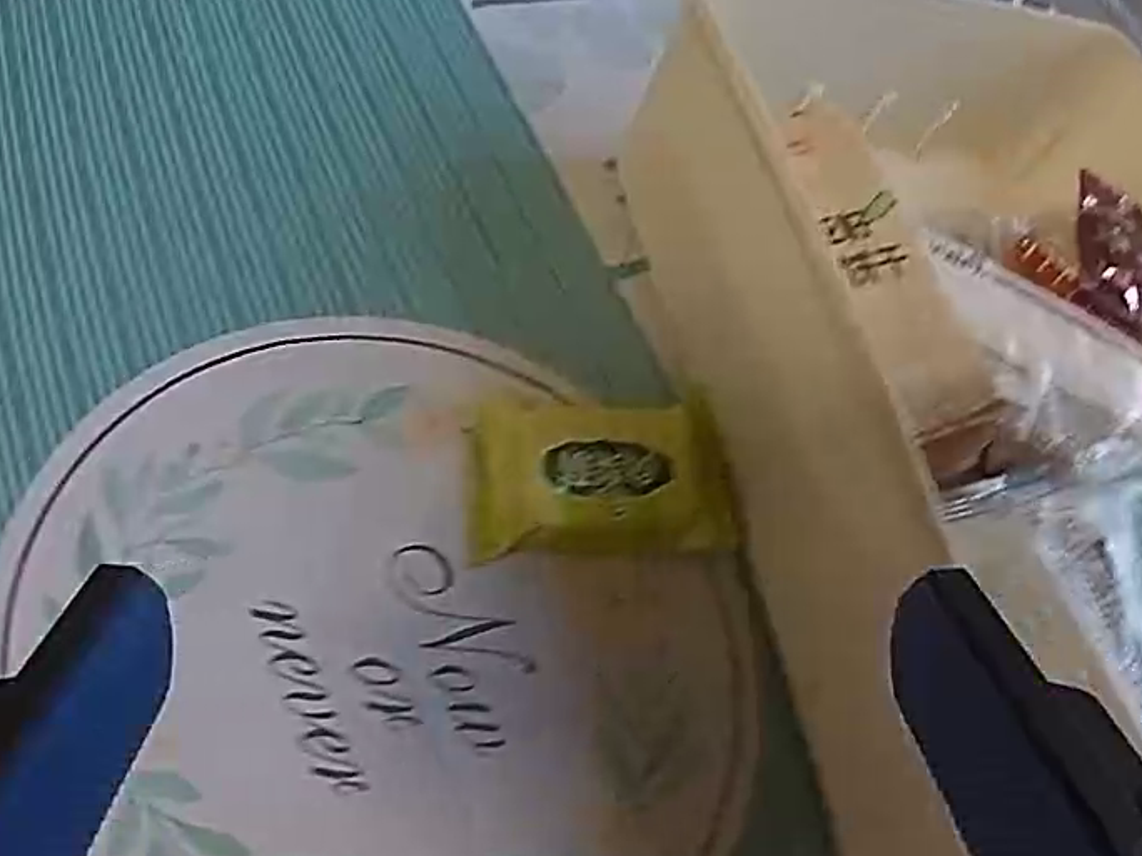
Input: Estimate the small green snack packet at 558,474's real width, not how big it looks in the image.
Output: 4.1cm.
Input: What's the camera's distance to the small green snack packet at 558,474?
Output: 27.1cm.
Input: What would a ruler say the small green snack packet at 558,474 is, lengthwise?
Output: 7.1cm.
